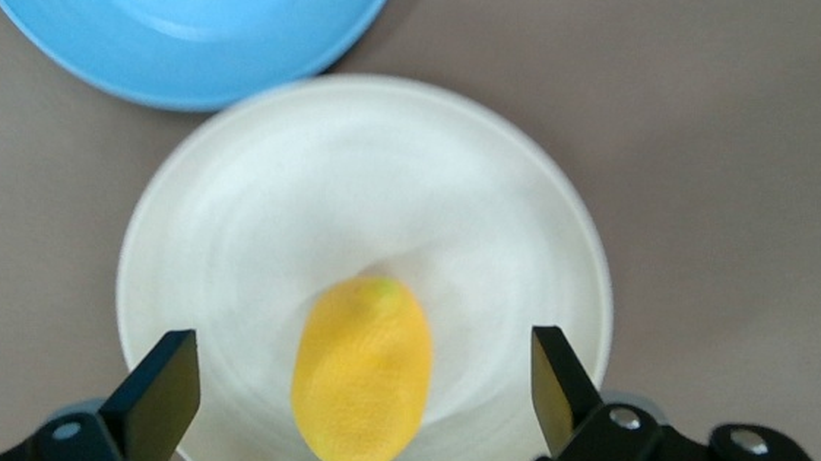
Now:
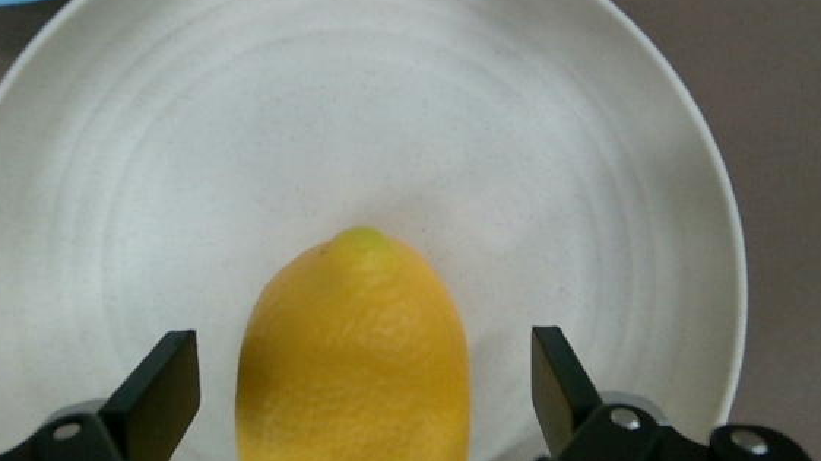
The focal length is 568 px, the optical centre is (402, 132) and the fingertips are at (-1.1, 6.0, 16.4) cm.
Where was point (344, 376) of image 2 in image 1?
[359, 364]
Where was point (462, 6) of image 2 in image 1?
[464, 142]
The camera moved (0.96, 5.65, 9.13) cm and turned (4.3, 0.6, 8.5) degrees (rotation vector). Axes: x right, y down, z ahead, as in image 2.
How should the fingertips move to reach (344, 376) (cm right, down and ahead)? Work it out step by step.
In image 1: (359, 364)
Lens distortion: small
Corrected for the turn = (359, 364) rotated by (-4.3, -0.6, -8.5) degrees = (391, 420)
Parallax in x = 391 - 344 = 47 px
Pixels from centre = 391 - 402 = -11 px
Depth = (focal length * move right - pixels from centre * move ahead) / parallax = (568 * 0.96 - (-11) * 9.13) / 47 = (545.28 - (-100.43)) / 47 = 645.71 / 47 = 13.7 cm
Right of the camera = (x - centre x) * depth / focal length = (344 - 402) * 13.7 / 568 = -1.4 cm
Down from the camera = (y - centre y) * depth / focal length = (376 - 132) * 13.7 / 568 = 5.9 cm
Offset = (right, down, depth) - fingertips = (-1.4, 5.9, 13.7) - (-1.1, 6.0, 16.4) = (-0.3, -0.1, -2.7) cm
Would closing now pinch that exact spot? maybe
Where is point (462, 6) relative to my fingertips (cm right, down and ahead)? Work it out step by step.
In image 1: (464, 142)
Lens distortion: small
Corrected for the turn = (464, 142) rotated by (-4.3, -0.6, -8.5) degrees = (462, 176)
Parallax in y = 176 - 6 = 170 px
Pixels from centre = 176 - 132 = 44 px
Depth = (focal length * move down - pixels from centre * move ahead) / parallax = (568 * 5.65 - 44 * 9.13) / 170 = (3209.2 - 401.72) / 170 = 2807.48 / 170 = 16.5 cm
Right of the camera = (x - centre x) * depth / focal length = (462 - 402) * 16.5 / 568 = 1.7 cm
Down from the camera = (y - centre y) * depth / focal length = (6 - 132) * 16.5 / 568 = -3.7 cm
Offset = (right, down, depth) - fingertips = (1.7, -3.7, 16.5) - (-1.1, 6.0, 16.4) = (2.8, -9.7, 0.1) cm
Would closing now pinch that exact spot? no
